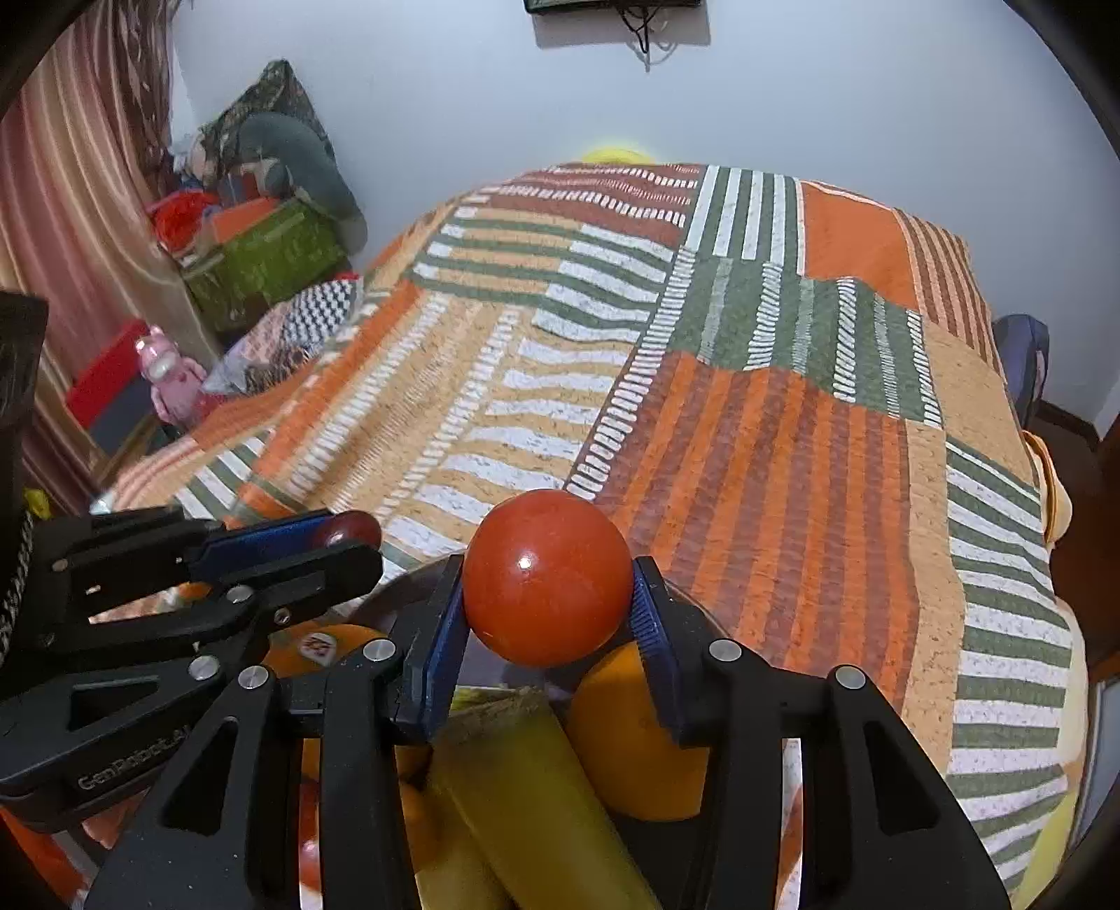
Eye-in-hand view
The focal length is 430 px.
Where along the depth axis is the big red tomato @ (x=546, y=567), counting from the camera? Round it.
About 10 cm.
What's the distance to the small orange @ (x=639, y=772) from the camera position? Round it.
About 10 cm.
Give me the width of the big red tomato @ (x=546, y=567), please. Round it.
About 4 cm.
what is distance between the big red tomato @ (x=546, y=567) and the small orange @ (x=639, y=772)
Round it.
About 7 cm.
